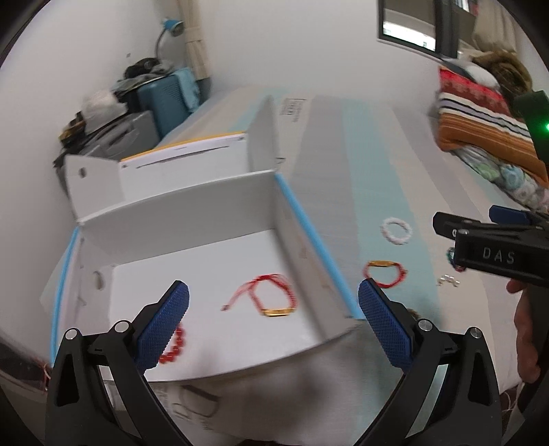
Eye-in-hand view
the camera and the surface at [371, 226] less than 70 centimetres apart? yep
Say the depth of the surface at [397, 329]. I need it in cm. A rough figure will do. 7 centimetres
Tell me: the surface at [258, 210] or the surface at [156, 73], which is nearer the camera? the surface at [258, 210]
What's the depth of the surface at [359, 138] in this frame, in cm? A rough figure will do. 68 centimetres
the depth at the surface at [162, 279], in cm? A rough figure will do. 31 centimetres
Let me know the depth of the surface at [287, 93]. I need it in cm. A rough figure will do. 97 centimetres
